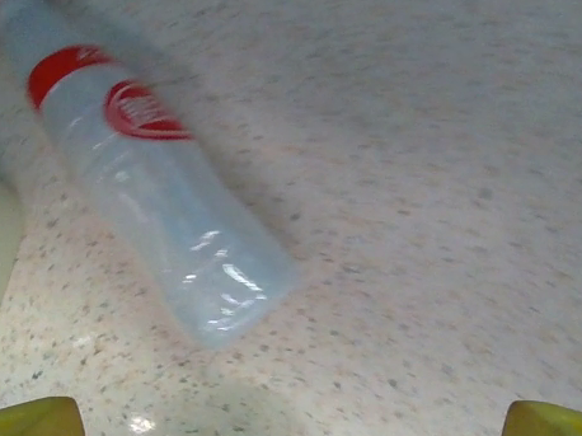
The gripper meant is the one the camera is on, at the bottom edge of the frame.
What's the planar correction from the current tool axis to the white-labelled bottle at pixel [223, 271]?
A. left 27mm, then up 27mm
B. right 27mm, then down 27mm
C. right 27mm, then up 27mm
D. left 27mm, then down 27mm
D. left 27mm, then down 27mm

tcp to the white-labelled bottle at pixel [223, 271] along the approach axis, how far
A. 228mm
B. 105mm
B. 105mm

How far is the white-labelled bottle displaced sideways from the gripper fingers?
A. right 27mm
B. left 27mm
B. left 27mm

